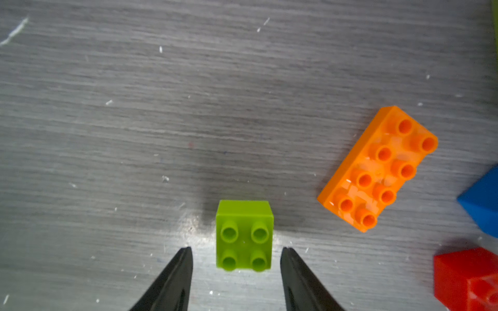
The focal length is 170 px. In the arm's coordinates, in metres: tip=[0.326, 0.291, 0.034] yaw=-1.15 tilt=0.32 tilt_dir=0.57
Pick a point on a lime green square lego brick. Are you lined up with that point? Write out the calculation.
Lime green square lego brick: at (243, 234)
Where the gripper would land: (243, 255)
Offset right in the image ≈ 0.000 m
Offset up in the image ≈ 0.012 m
Image right, in the arm's axes = (cos(yaw), sin(yaw)) = (cos(-1.15), sin(-1.15)) = (0.408, -0.913)
Image up, in the arm's axes = (-sin(yaw), cos(yaw)) = (0.913, 0.408)
Move = offset right * image right + offset up * image up = 0.000 * (0.408, -0.913) + 0.012 * (0.913, 0.408) = (0.011, 0.005) m
New position = tip + move = (0.326, 0.291) + (0.011, 0.005) = (0.337, 0.296) m
Distance to move = sqrt(0.011^2 + 0.005^2) = 0.012 m
Lined up (within 0.02 m)? 0.012 < 0.02, so yes
